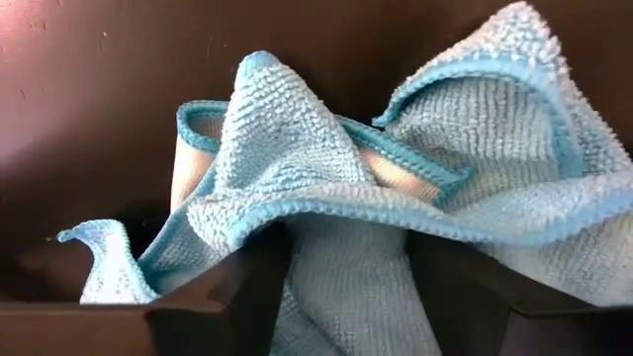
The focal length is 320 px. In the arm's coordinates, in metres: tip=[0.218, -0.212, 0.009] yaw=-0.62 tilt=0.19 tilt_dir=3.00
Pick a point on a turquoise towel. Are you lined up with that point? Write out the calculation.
Turquoise towel: at (346, 298)
Going straight down, the gripper lands at: (349, 237)
Gap right in the image ~ 0.001 m
Gap up in the image ~ -0.013 m
Image right, in the arm's axes = (cos(yaw), sin(yaw)) = (cos(-0.62), sin(-0.62)) = (0.814, -0.581)
Image up, in the arm's axes = (-sin(yaw), cos(yaw)) = (0.581, 0.814)
Move = gap right * image right + gap up * image up = 0.001 * (0.814, -0.581) + (-0.013) * (0.581, 0.814) = (-0.007, -0.011) m
Goal = tip + move = (0.218, -0.212) + (-0.007, -0.011) = (0.211, -0.223) m
Distance to move = sqrt((-0.007)**2 + (-0.011)**2) = 0.013 m
Lined up (within 0.02 m)? 0.013 < 0.02, so yes
